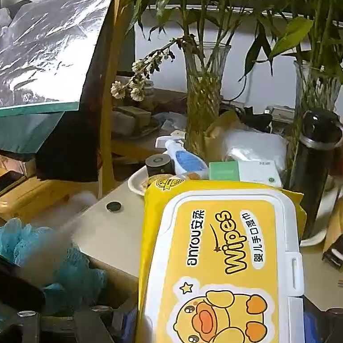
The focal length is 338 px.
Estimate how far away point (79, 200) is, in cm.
95.5
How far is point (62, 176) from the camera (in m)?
0.824
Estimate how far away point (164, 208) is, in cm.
14.4
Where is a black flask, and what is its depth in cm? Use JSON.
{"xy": [315, 159], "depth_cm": 52.9}
